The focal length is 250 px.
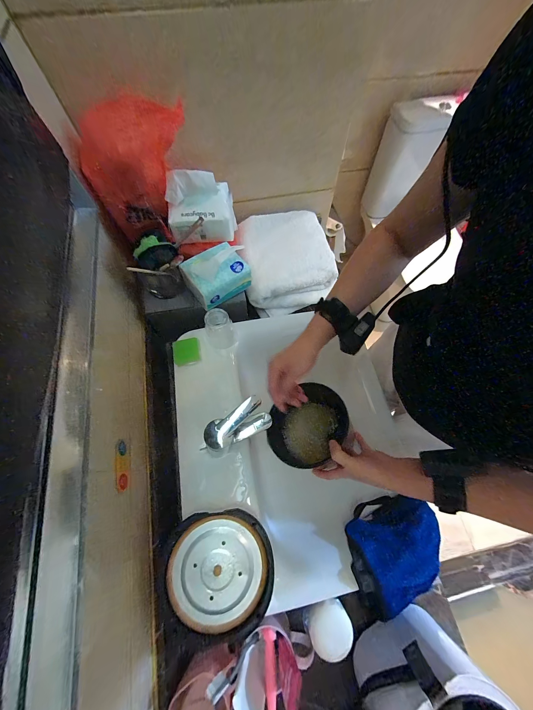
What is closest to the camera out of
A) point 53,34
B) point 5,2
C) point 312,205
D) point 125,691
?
point 125,691

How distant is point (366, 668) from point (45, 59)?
1090 mm

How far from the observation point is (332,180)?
0.665 m

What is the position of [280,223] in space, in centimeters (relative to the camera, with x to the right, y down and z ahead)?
(3.9, -35.0, 67.7)

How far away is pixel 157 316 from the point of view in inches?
22.31

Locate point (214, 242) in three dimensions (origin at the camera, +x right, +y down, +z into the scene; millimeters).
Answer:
(-118, -257, 580)

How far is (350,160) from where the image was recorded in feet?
3.673

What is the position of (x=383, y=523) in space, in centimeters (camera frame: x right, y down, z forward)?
(21.3, 30.7, 42.6)

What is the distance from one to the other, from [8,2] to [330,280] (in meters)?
0.656

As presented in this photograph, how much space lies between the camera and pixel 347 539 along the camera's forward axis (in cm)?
42.6

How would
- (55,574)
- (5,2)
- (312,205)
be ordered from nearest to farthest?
(55,574) < (5,2) < (312,205)

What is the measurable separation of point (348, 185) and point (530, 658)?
73.92 inches

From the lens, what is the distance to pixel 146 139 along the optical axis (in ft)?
1.530

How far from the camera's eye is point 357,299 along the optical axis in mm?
411

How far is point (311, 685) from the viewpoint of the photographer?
419mm

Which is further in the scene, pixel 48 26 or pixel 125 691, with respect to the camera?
pixel 48 26

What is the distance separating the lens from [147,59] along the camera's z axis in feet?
1.561

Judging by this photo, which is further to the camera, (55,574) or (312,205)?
(312,205)

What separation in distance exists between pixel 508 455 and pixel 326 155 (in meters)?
0.726

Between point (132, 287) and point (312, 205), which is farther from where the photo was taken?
point (312, 205)

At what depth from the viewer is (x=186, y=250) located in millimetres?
574

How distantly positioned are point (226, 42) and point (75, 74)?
10.77 inches

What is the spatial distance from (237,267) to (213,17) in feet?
1.163
